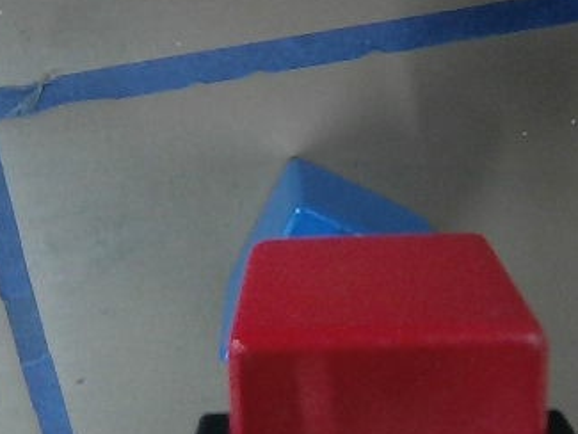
camera-to-pixel 338,406 distance: 13 cm
Euclidean distance pixel 338,406 to pixel 223,57: 14 cm
lens-to-pixel 36,225 distance: 26 cm
nearest to cam (pixel 200,429|pixel 139,363): Pixel 200,429
estimated depth of pixel 47,305: 27 cm
camera depth of pixel 223,57: 25 cm
camera-to-pixel 89,345 distance: 28 cm
